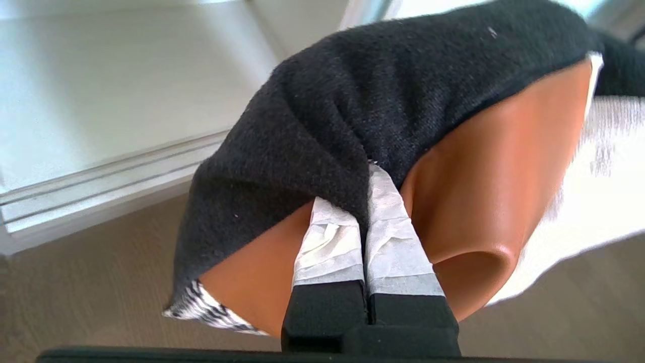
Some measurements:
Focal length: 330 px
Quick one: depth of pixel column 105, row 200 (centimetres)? 67.1 cm
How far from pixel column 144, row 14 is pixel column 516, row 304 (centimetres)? 131.4 cm
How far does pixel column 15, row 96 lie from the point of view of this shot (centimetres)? 68.9 cm
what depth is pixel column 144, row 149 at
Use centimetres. 74.8 cm
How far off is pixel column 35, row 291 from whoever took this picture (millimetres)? 617 mm
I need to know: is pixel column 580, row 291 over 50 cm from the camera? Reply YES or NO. YES
